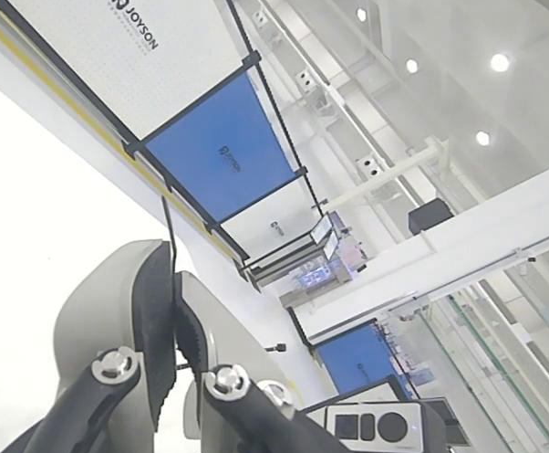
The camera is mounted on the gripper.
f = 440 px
point (494, 6) distance from viewpoint (feet): 14.3
point (431, 326) distance from viewpoint (feet): 16.4
point (294, 287) z distance from camera (feet): 14.0
range to point (379, 240) (feet): 15.9
estimated depth of point (252, 74) (feet): 8.6
